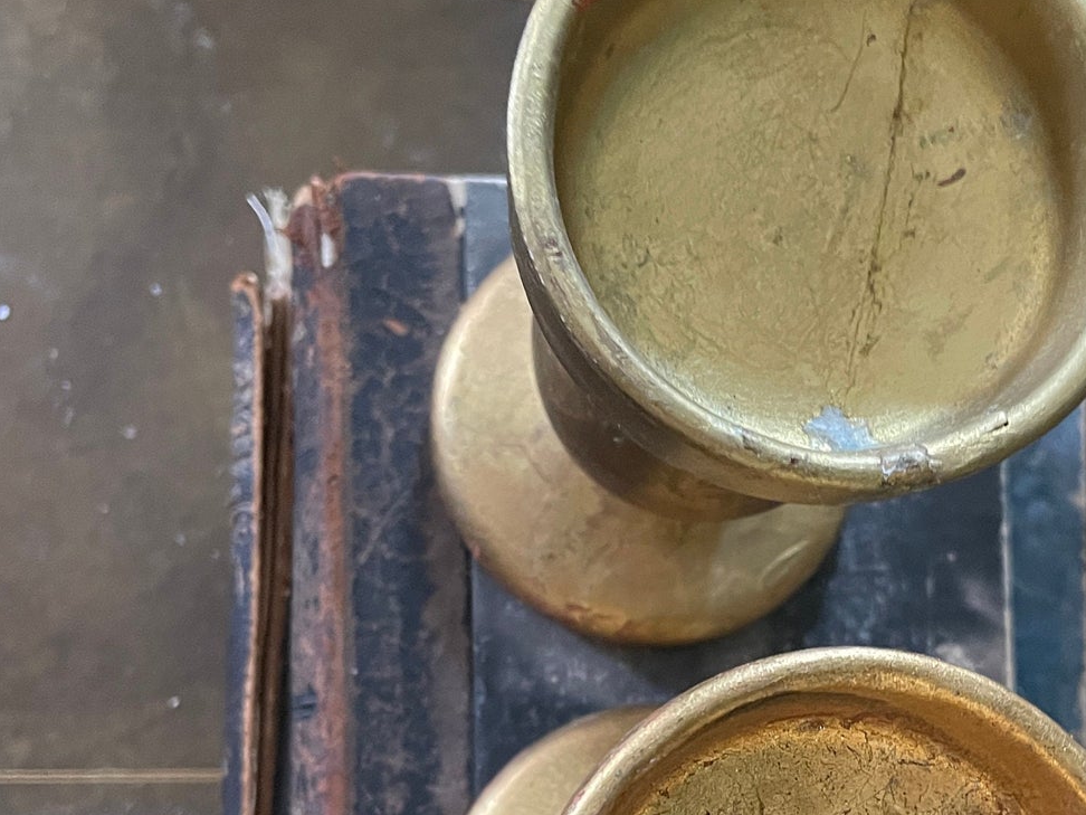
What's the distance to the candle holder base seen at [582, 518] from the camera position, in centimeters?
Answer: 35.0
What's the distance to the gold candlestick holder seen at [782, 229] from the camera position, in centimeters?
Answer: 27.4
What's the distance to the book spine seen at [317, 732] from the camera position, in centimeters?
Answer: 37.7
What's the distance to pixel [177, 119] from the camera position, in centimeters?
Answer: 51.0
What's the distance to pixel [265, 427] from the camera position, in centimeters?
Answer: 38.9
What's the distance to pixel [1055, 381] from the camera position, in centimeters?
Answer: 25.5
